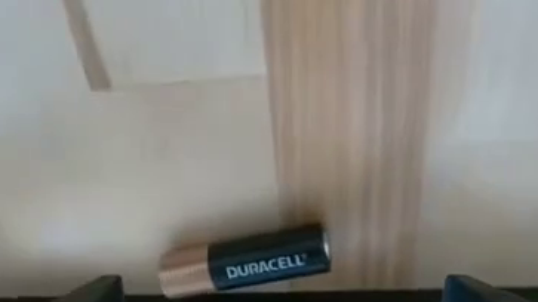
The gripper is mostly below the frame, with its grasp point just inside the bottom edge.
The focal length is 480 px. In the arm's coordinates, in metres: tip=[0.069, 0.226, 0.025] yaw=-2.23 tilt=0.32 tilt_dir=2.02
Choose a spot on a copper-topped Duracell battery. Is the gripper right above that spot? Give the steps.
Copper-topped Duracell battery: pixel (285, 255)
Where the gripper would land: (292, 225)
Offset right in the image ~ -0.002 m
Offset up in the image ~ -0.008 m
Image right, in the arm's axes = (cos(yaw), sin(yaw)) = (cos(-2.23), sin(-2.23)) = (-0.612, -0.790)
Image up, in the arm's axes = (-sin(yaw), cos(yaw)) = (0.790, -0.612)
Move = offset right * image right + offset up * image up = -0.002 * (-0.612, -0.790) + (-0.008) * (0.790, -0.612) = (-0.005, 0.006) m
New position = tip + move = (0.069, 0.226) + (-0.005, 0.006) = (0.064, 0.232) m
Distance to move = sqrt((-0.005)**2 + 0.006**2) = 0.008 m
Lined up (within 0.02 m)? 0.008 < 0.02, so yes
